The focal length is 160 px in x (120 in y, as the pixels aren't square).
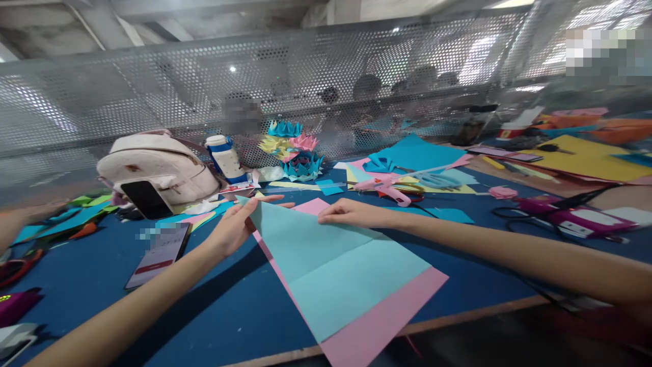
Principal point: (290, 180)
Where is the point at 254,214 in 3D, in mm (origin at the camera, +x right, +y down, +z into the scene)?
(-63, 78, 277)

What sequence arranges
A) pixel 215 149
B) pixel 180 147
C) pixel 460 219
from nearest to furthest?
pixel 460 219
pixel 180 147
pixel 215 149

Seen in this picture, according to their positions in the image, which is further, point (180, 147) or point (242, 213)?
point (180, 147)

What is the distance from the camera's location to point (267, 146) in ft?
1.68

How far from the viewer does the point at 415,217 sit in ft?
0.76

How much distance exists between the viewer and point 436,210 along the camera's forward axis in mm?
351

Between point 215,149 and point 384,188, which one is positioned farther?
point 215,149

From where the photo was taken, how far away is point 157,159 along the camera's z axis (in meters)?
0.41

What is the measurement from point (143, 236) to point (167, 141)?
34.3cm

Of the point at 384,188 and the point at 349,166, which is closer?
the point at 384,188

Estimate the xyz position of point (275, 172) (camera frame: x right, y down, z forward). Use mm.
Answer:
(-56, -39, 573)

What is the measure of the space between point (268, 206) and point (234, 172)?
324 mm

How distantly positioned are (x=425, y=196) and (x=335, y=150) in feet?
1.43

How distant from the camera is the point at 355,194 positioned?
1.449 feet

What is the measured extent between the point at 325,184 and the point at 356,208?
24.2 centimetres

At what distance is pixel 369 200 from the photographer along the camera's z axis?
419mm

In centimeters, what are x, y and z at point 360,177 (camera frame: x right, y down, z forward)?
(22.6, -1.5, 51.6)

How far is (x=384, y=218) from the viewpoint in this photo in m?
0.25

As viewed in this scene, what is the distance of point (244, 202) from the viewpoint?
267 mm

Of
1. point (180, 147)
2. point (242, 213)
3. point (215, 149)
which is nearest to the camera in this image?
point (242, 213)

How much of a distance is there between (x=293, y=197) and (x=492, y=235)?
1.203 feet

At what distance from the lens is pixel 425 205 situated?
1.211ft

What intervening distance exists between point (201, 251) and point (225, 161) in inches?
14.84
